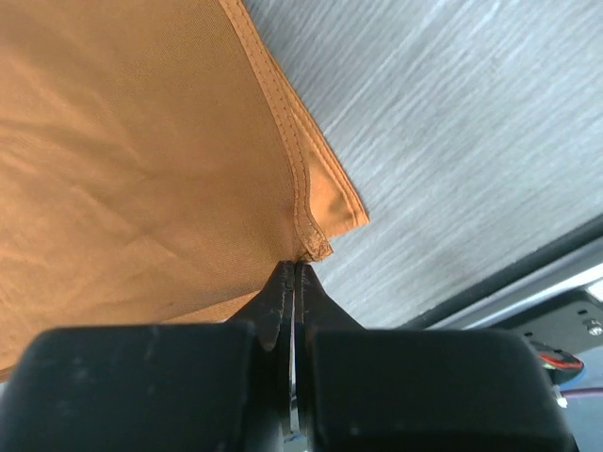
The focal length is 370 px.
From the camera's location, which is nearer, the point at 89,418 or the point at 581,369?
the point at 89,418

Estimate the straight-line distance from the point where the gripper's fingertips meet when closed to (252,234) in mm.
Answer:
56

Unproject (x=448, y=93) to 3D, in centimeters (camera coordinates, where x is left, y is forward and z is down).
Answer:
(-6.4, 16.2, -5.8)

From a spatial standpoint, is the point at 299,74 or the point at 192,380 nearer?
the point at 192,380

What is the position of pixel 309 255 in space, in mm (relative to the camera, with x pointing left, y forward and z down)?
(-3, 153, 12)

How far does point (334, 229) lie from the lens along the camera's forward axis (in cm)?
21.0

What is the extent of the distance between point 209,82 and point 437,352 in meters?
0.153

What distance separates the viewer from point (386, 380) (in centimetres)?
3.2

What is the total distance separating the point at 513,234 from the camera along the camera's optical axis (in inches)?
8.65

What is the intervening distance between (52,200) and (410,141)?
0.196 meters

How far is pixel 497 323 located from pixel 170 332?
0.307m

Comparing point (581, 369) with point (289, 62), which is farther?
point (581, 369)

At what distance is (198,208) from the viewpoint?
7.74 inches

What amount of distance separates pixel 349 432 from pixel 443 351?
11 millimetres

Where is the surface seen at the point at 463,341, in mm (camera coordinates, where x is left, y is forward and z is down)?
(-15, 34, 11)

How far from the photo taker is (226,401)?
0.035 m

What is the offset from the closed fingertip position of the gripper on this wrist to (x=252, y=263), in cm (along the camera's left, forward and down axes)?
(2.6, 5.8, 0.3)

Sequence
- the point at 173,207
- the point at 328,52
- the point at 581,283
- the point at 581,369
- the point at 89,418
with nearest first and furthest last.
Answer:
1. the point at 89,418
2. the point at 328,52
3. the point at 173,207
4. the point at 581,283
5. the point at 581,369

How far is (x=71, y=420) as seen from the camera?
30 millimetres

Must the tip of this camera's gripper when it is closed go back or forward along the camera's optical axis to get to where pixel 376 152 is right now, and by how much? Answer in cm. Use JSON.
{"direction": "forward", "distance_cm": 3.6}

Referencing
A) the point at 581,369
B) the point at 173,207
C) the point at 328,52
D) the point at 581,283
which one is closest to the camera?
the point at 328,52

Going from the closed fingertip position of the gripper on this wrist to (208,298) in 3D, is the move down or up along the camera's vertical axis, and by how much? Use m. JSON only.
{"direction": "down", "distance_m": 0.027}

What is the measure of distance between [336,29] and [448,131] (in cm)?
7.1

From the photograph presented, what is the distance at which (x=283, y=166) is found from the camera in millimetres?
176

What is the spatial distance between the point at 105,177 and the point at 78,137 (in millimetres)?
23

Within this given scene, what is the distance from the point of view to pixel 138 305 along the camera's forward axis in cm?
23.9

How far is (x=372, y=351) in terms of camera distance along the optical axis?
33 mm
